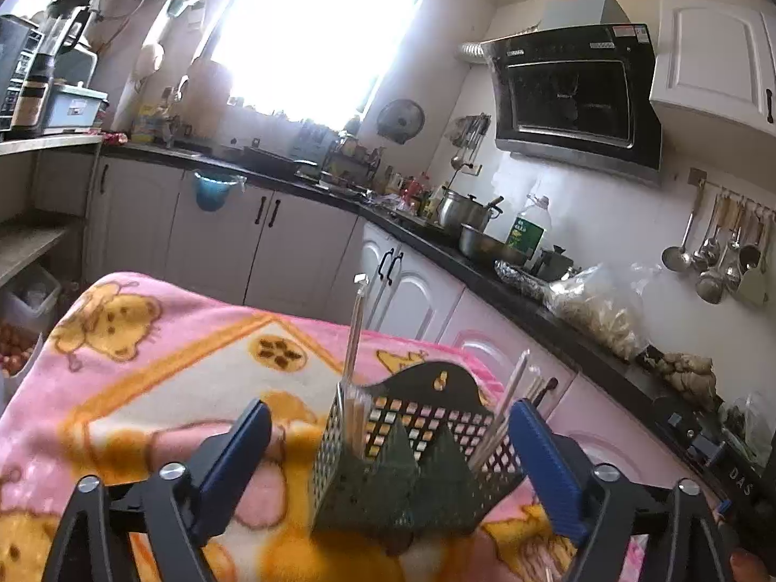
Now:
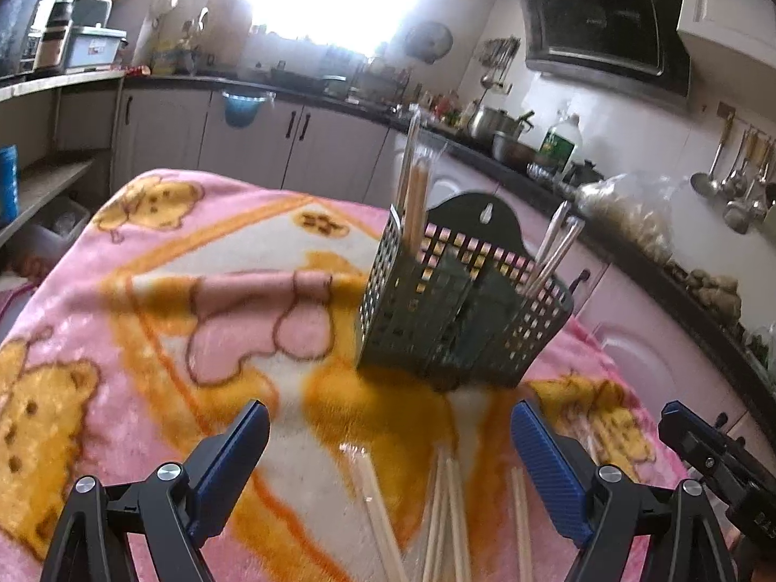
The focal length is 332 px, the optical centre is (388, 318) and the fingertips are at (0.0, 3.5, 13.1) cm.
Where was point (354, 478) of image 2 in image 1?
out of view
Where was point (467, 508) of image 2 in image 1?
out of view
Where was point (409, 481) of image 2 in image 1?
out of view
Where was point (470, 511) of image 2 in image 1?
out of view
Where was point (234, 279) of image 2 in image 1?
[187, 434]
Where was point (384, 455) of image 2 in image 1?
out of view
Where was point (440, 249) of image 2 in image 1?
[391, 419]
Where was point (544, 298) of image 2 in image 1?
[501, 455]
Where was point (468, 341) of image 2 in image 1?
[420, 506]
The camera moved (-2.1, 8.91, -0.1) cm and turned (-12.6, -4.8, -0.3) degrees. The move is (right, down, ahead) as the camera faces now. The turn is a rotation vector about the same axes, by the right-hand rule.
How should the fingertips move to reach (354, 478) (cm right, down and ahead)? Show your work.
Match in image 1: out of view, so can't triangulate
Depth ≈ 19.7 cm
Right of the camera ≈ -2.2 cm
Down from the camera ≈ 10.4 cm
Offset = (right, down, depth) − fingertips = (-2.2, 10.4, 19.7) − (0.0, 3.5, 13.1) = (-2.2, 6.9, 6.6) cm
Between the fingers? no
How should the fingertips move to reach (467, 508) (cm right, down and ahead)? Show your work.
Match in image 1: out of view, so can't triangulate
Depth ≈ 20.2 cm
Right of the camera ≈ 5.6 cm
Down from the camera ≈ 13.4 cm
Offset = (right, down, depth) − fingertips = (5.6, 13.4, 20.2) − (0.0, 3.5, 13.1) = (5.6, 9.9, 7.1) cm
Between the fingers? no
